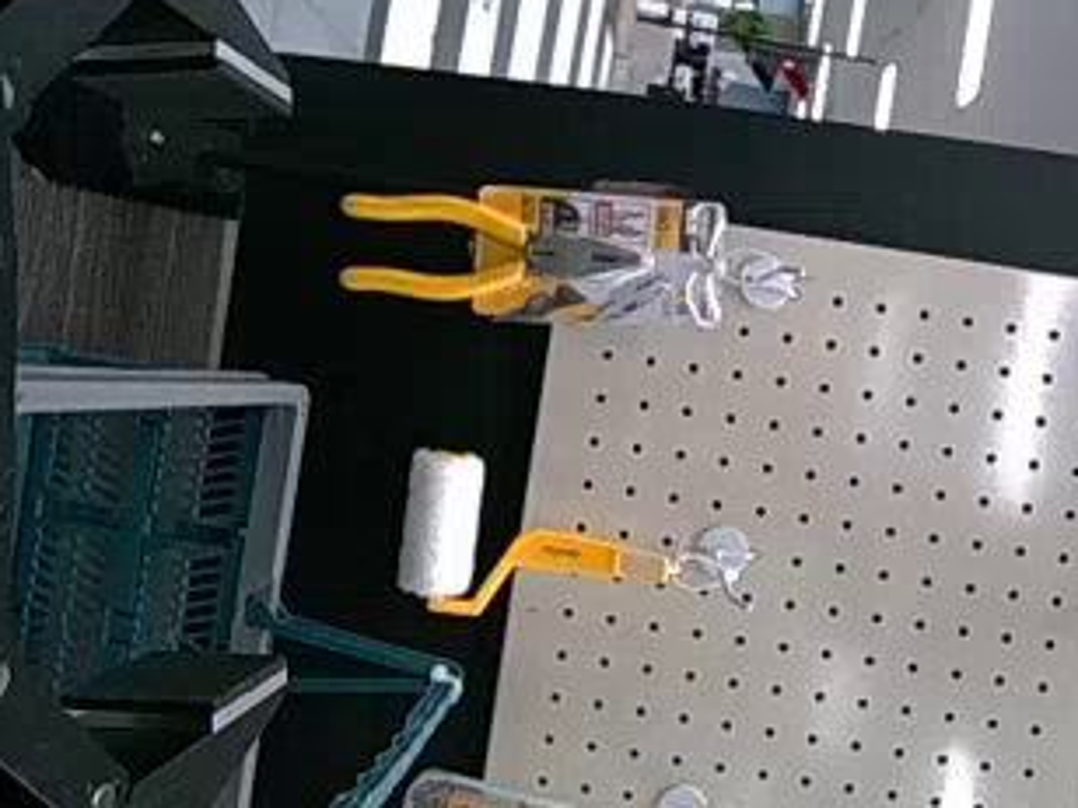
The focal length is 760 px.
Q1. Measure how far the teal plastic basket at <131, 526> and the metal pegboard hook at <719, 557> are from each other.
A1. Approximately 34.7 cm

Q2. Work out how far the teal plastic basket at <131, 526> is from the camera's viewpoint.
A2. Approximately 42.3 cm

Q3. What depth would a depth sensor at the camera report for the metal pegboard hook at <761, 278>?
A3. Approximately 49.5 cm

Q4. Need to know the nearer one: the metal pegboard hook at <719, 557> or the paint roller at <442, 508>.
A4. The paint roller

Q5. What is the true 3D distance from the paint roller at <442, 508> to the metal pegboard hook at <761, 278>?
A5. Approximately 24.5 cm

